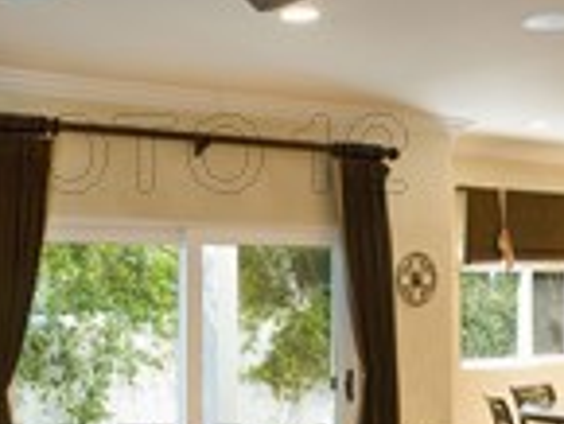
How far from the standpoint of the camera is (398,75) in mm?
5682

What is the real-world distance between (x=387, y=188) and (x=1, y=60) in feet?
8.09

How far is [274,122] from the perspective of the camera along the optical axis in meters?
6.37

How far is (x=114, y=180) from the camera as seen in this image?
5.72 meters

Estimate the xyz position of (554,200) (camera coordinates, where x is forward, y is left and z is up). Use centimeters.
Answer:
(835, -194, 7)

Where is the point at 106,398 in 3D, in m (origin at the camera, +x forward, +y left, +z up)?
(5.78, 0.89, -0.95)

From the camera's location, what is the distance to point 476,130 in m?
7.56

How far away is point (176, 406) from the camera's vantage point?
599cm

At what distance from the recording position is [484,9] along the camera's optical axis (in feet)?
14.5

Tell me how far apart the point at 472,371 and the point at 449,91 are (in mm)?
2602

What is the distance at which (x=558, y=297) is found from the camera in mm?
8751

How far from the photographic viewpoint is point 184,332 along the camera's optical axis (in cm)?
598

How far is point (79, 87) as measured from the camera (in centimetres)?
564

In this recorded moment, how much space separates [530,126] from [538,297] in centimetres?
171

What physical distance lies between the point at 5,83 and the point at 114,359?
146 cm

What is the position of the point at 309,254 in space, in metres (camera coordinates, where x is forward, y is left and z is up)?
(6.56, -0.15, -0.25)

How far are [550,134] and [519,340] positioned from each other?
5.22 ft
